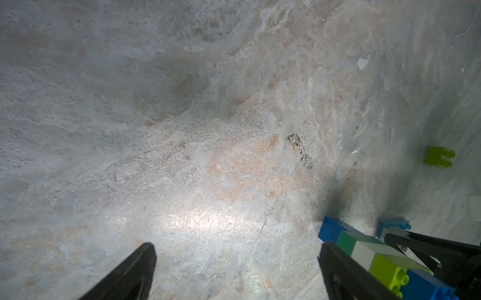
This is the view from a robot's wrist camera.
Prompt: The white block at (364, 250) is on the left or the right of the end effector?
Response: With the gripper as reference, the white block at (364, 250) sits to the right.

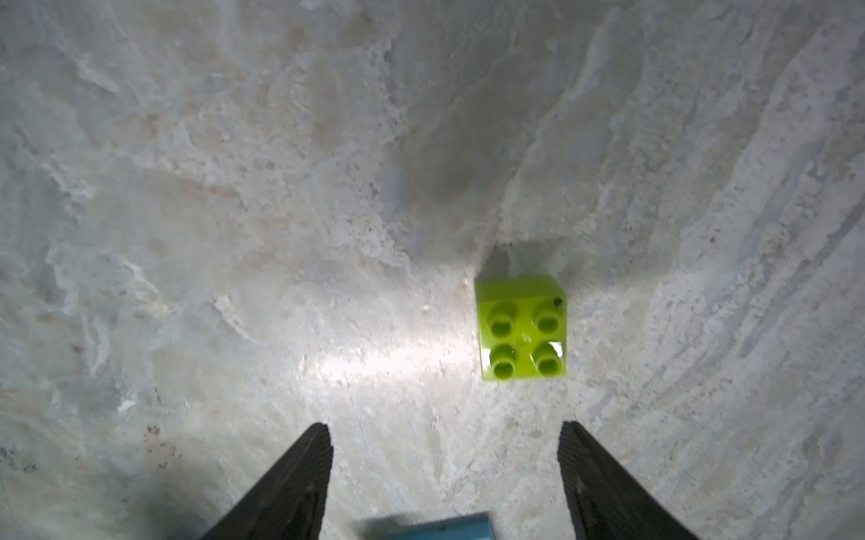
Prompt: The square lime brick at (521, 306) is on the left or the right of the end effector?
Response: With the gripper as reference, the square lime brick at (521, 306) sits to the right.

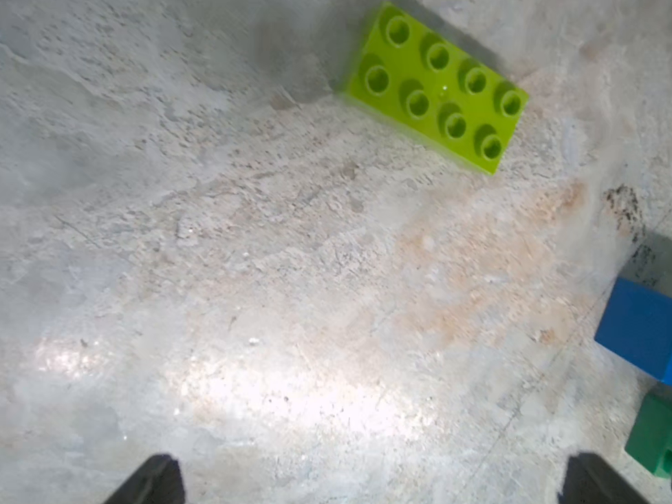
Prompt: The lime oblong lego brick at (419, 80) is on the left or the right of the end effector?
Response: With the gripper as reference, the lime oblong lego brick at (419, 80) sits to the right.

